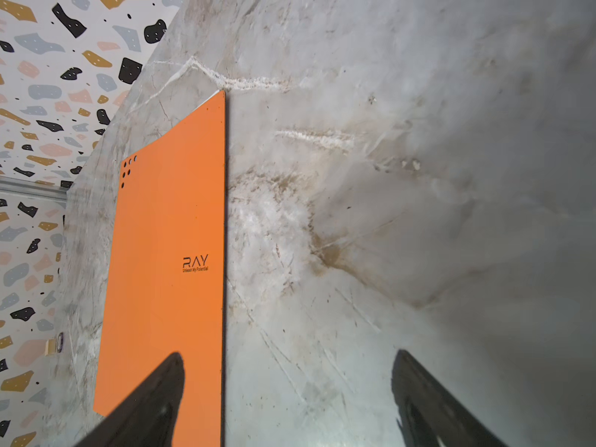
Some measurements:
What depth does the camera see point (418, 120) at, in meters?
About 0.126 meters.
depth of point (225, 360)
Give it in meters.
About 0.194 meters.
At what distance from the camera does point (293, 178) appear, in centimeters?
About 17.3 centimeters.
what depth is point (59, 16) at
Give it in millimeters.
About 362 millimeters.
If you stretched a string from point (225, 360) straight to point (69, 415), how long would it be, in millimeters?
About 485 millimeters.
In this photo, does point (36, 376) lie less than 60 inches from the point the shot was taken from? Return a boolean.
True
